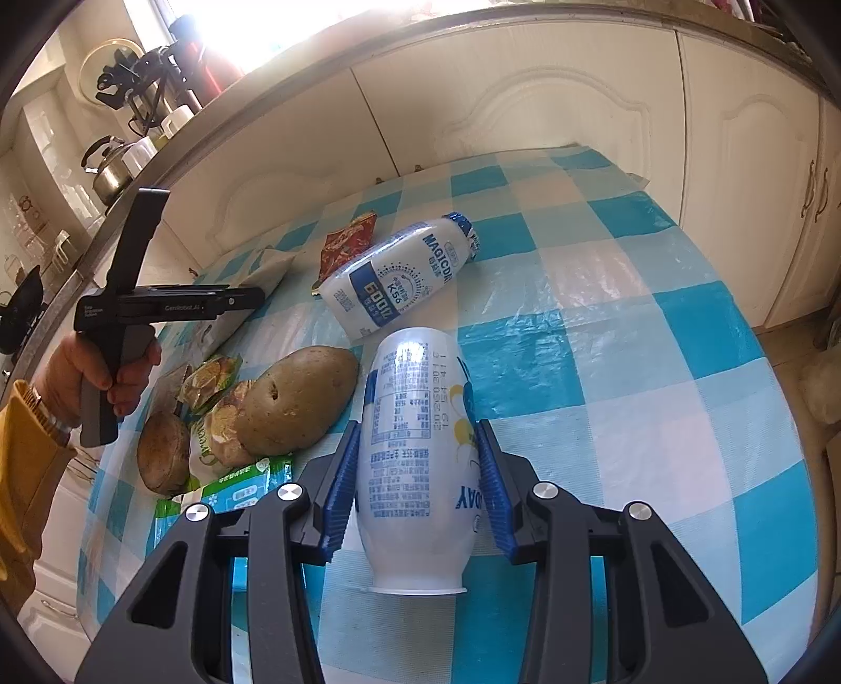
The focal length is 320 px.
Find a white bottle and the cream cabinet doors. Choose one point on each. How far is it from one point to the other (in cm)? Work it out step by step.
White bottle: pixel (416, 448), depth ~ 9.0 cm
Cream cabinet doors: pixel (552, 106), depth ~ 27.0 cm
Offset across the image ~ 34.0 cm
Depth offset = 27.0 - 9.0 = 18.0 cm
Total distance = sqrt(offset across the image**2 + depth offset**2) = sqrt(34.0**2 + 18.0**2) = 38.5 cm
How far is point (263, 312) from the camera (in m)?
0.261
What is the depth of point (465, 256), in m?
0.185
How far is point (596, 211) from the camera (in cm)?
20.1
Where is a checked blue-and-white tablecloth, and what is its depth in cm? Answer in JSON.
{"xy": [621, 327], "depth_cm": 13.8}
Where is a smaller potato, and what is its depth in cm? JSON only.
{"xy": [163, 453], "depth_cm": 16.2}
